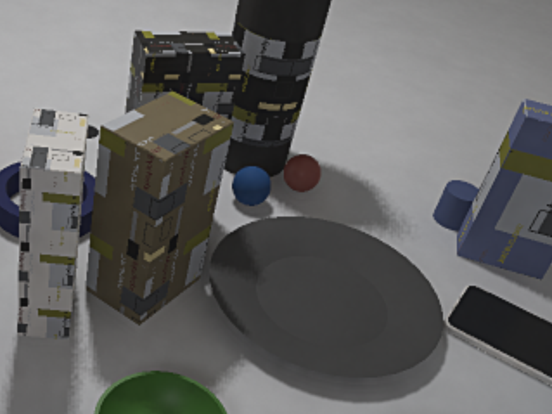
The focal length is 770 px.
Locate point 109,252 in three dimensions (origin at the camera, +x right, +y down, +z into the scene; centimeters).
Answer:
(-13.2, 3.5, 60.1)

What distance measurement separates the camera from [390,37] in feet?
4.134

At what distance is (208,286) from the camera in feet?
2.231

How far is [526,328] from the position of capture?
722 millimetres

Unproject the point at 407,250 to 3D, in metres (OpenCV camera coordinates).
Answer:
(0.131, 0.045, 0.796)

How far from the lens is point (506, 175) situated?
0.752m

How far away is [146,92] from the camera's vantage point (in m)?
0.641

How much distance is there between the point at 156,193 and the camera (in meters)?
0.548

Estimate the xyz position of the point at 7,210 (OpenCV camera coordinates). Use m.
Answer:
(-0.238, 0.002, 0.664)

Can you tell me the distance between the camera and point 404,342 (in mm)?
662

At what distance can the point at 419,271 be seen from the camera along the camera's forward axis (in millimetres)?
741

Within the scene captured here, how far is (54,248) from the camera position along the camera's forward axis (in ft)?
1.751
